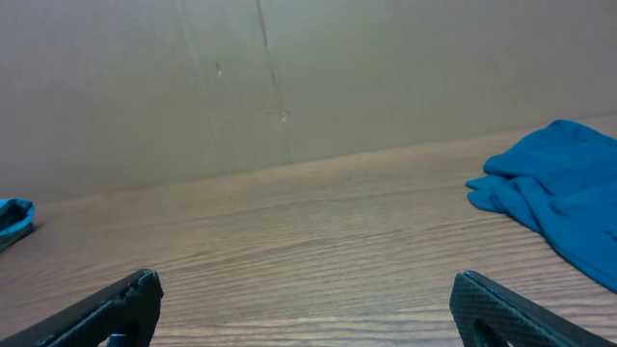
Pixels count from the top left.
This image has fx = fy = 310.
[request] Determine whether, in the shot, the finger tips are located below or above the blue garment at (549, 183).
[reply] below
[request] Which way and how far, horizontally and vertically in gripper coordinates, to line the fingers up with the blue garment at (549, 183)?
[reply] 0.300 m to the right and 0.100 m down
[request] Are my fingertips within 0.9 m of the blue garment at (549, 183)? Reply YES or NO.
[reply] YES
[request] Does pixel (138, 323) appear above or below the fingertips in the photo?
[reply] below
